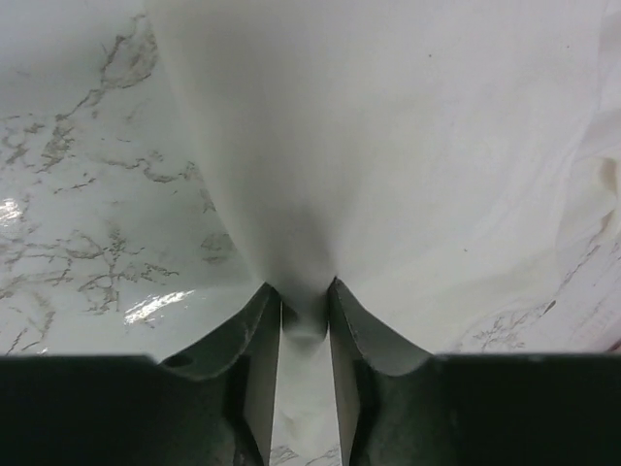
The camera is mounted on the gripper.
<question>Looking at this photo, what's the depth of the surface at (500, 208)?
[A] 26.9 cm
[B] 40.5 cm
[C] 17.9 cm</question>
<answer>[C]</answer>
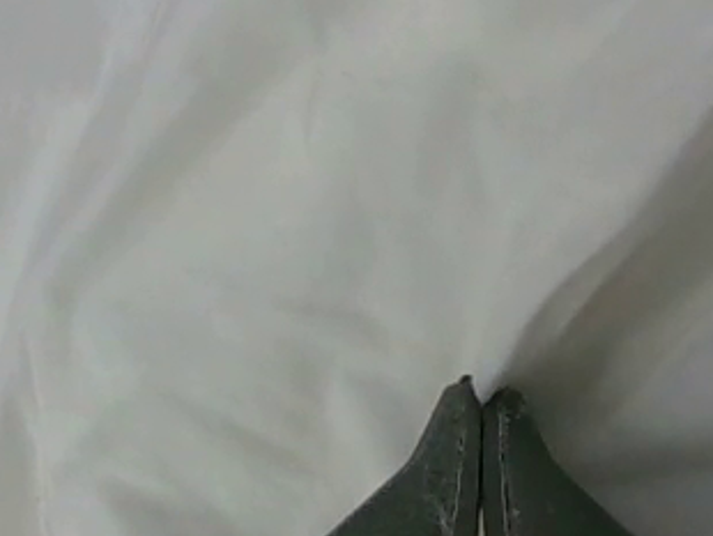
<question>Looking at this photo, what's the depth of the surface at (162, 387)?
[A] 11.1 cm
[B] 3.4 cm
[C] 6.2 cm
[D] 20.0 cm</question>
<answer>[D]</answer>
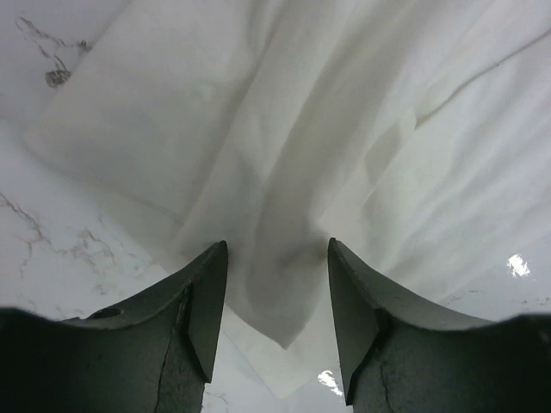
<question>Looking at this photo, what's the depth of the surface at (339, 379)?
[A] 35.1 cm
[B] 21.0 cm</question>
<answer>[B]</answer>
